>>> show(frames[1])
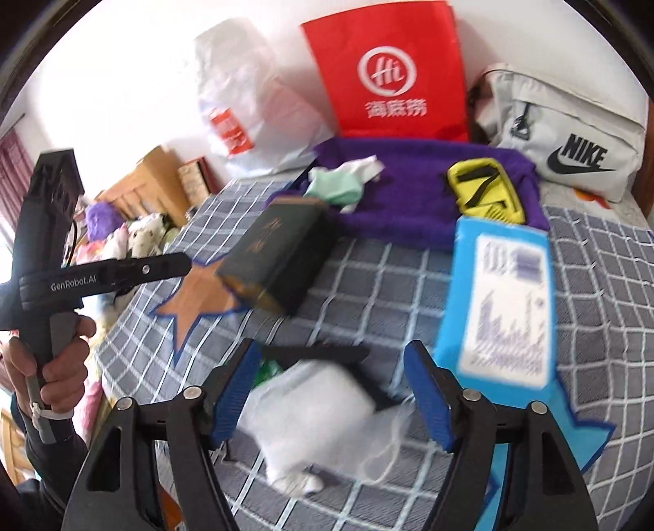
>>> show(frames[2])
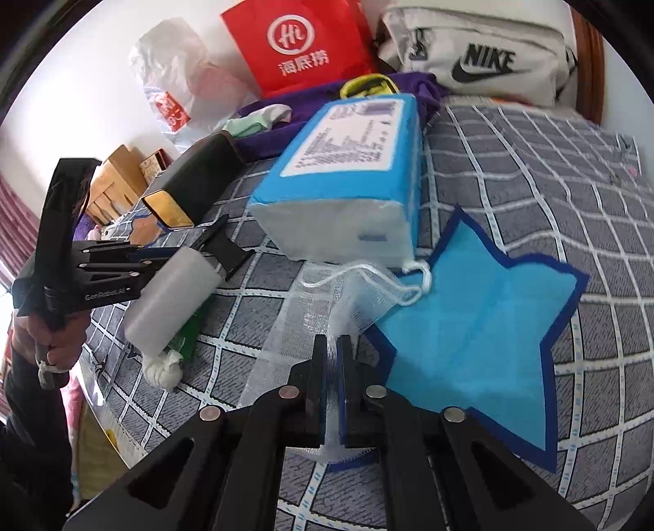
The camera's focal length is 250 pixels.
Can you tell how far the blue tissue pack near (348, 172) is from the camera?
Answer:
Estimated at 120 millimetres.
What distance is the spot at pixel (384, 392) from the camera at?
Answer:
74 millimetres.
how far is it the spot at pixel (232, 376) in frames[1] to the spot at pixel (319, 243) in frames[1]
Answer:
Straight line: 199 millimetres.
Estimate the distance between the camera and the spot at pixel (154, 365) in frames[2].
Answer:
It's 137 millimetres away.
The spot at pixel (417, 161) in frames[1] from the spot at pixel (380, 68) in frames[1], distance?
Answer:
Around 163 millimetres.
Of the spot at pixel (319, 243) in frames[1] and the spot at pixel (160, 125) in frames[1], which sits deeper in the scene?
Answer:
The spot at pixel (160, 125) in frames[1] lies farther out.
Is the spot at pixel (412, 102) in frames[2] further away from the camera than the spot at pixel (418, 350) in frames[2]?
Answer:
Yes.
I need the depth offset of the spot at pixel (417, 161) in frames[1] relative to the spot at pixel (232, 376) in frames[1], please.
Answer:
It's 274 millimetres farther away.
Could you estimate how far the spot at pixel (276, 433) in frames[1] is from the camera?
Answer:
142 millimetres, roughly.
